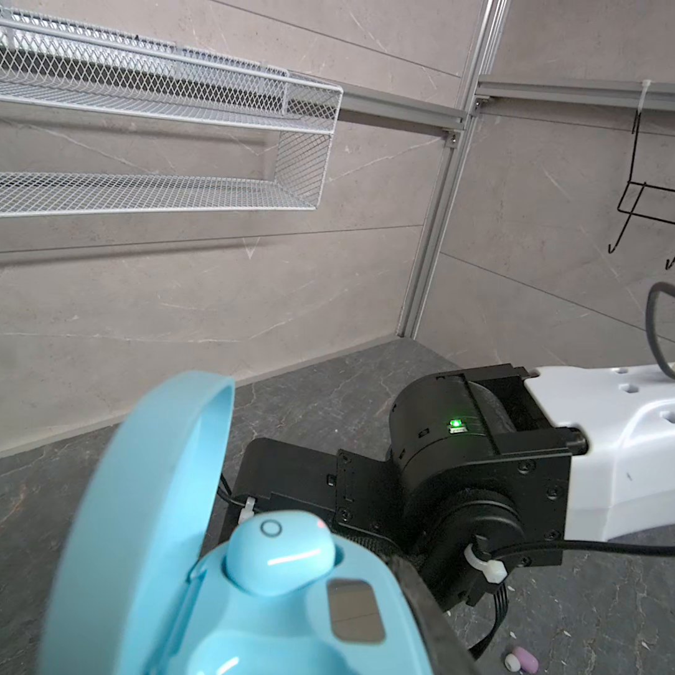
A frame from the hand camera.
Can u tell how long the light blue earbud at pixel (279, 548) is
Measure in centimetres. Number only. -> 2.1
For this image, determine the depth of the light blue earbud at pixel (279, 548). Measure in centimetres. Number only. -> 7.8
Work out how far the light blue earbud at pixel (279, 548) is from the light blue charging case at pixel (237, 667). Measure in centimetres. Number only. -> 2.0
